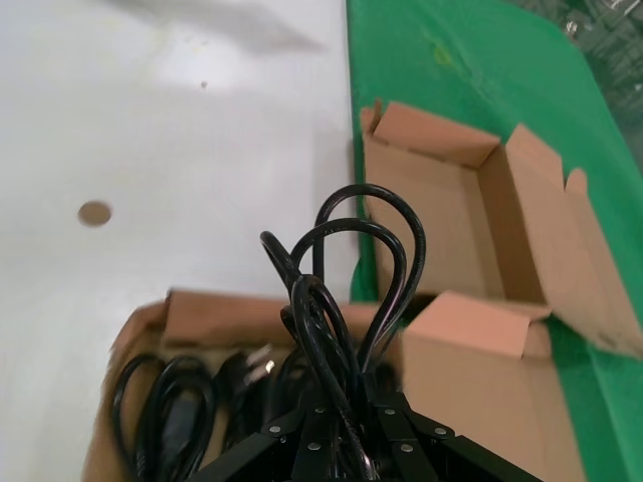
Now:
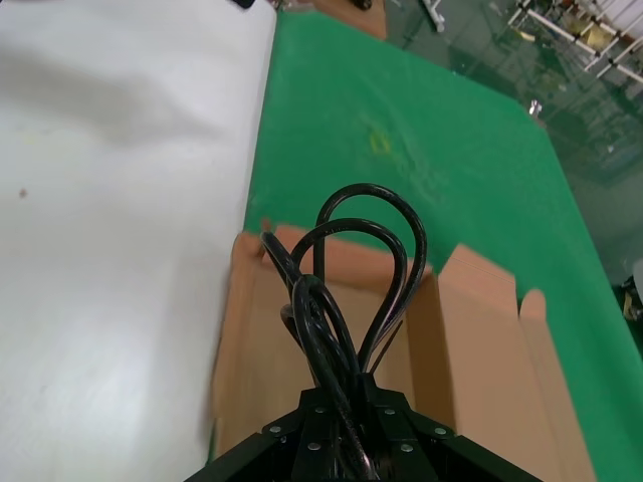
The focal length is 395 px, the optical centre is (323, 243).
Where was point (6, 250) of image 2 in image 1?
[203, 120]
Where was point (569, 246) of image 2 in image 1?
[604, 142]
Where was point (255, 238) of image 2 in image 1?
[373, 111]
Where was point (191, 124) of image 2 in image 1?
[299, 38]
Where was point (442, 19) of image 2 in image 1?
out of view
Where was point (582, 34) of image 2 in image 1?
out of view
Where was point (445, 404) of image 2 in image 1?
[519, 229]
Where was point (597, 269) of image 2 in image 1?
[630, 161]
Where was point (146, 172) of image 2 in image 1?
[277, 72]
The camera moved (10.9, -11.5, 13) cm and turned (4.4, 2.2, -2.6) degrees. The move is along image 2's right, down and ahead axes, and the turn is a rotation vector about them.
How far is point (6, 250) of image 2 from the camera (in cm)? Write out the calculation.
Match in image 1: (203, 120)
Lens distortion: small
Corrected for the turn = (203, 120) rotated by (-4.4, -2.2, 2.6) degrees = (194, 146)
Parallax in x = 194 - 6 = 188 px
Pixels from centre = 194 - 323 = -129 px
Depth = (focal length * move right - pixels from centre * move ahead) / parallax = (395 * 10.9 - (-129) * 13) / 188 = (4305.5 - (-1677)) / 188 = 5982.5 / 188 = 31.8 cm
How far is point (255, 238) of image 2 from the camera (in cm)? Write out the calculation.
Match in image 1: (373, 111)
Lens distortion: small
Corrected for the turn = (373, 111) rotated by (-4.4, -2.2, 2.6) degrees = (362, 146)
Parallax in x = 362 - 255 = 107 px
Pixels from centre = 362 - 323 = 39 px
Depth = (focal length * move right - pixels from centre * move ahead) / parallax = (395 * 10.9 - 39 * 13) / 107 = (4305.5 - 507) / 107 = 3798.5 / 107 = 35.5 cm
